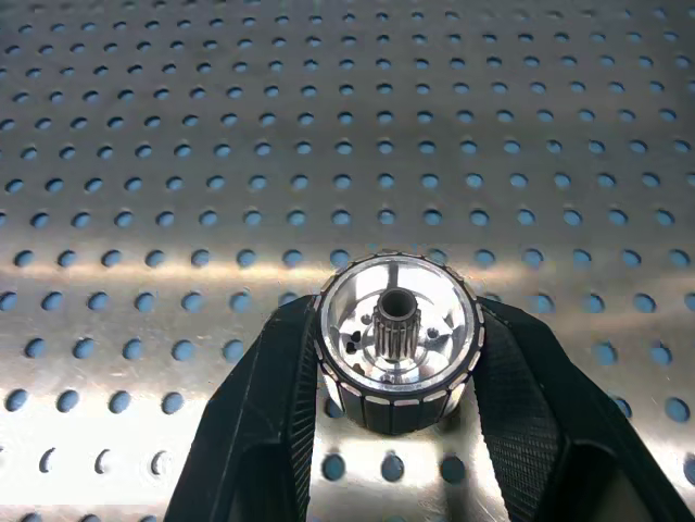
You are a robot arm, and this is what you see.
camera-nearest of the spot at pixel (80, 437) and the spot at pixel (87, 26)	the spot at pixel (80, 437)
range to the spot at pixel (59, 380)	135mm
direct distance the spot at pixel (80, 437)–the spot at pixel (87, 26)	207mm
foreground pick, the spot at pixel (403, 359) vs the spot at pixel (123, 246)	the spot at pixel (403, 359)
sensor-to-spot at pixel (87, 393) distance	133mm
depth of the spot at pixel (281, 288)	148mm
